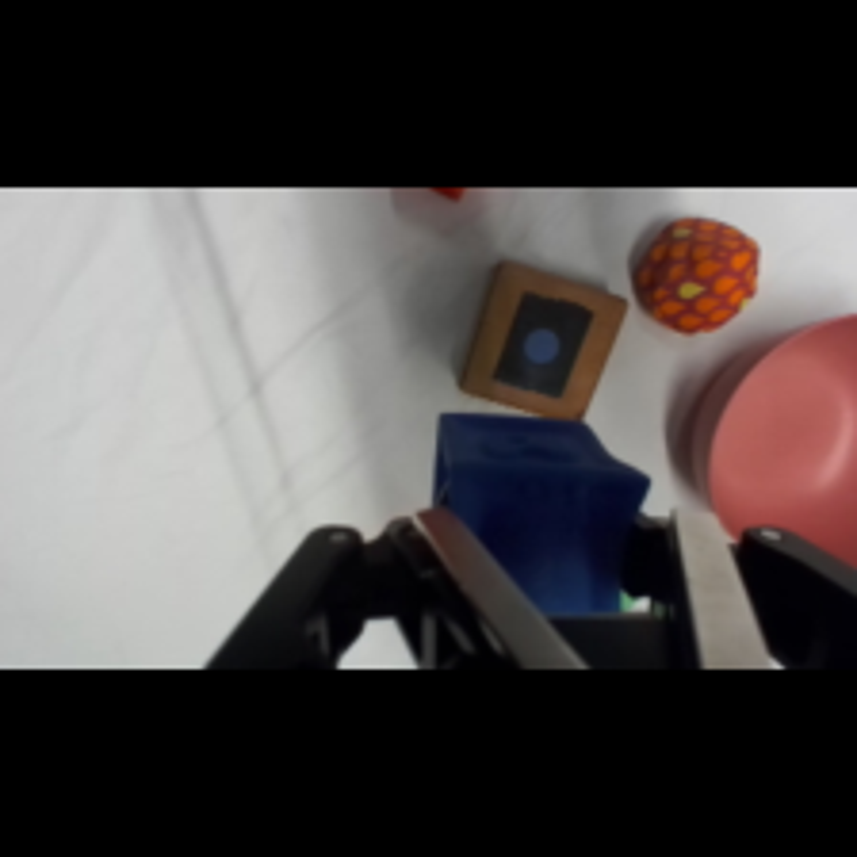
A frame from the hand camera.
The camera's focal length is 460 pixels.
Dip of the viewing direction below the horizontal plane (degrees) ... 77 degrees
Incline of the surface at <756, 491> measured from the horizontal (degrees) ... 10 degrees
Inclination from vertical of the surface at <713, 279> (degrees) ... 72 degrees
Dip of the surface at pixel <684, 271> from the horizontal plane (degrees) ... 34 degrees
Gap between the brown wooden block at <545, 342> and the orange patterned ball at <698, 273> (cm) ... 1.7 cm
